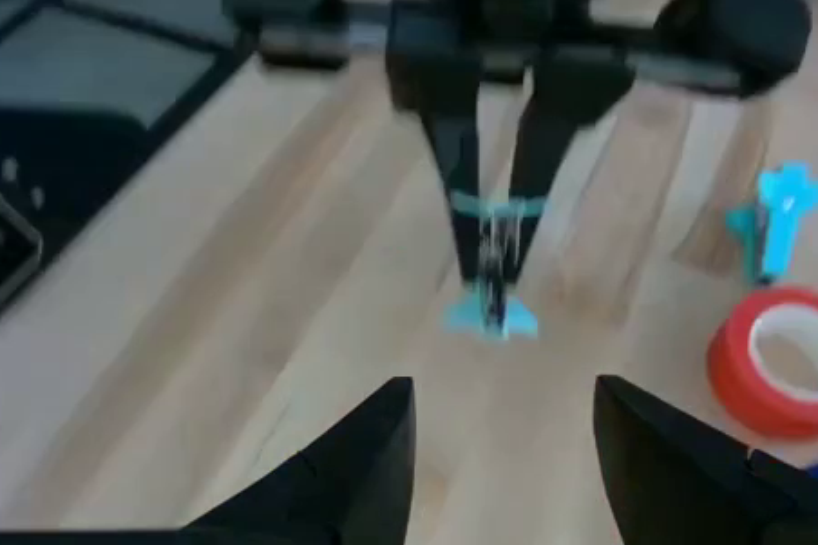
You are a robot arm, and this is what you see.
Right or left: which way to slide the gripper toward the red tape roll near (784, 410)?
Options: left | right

right

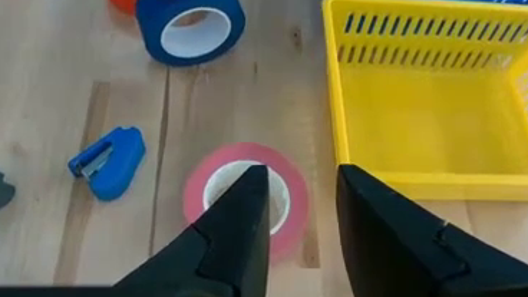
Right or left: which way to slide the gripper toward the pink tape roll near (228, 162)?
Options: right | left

left

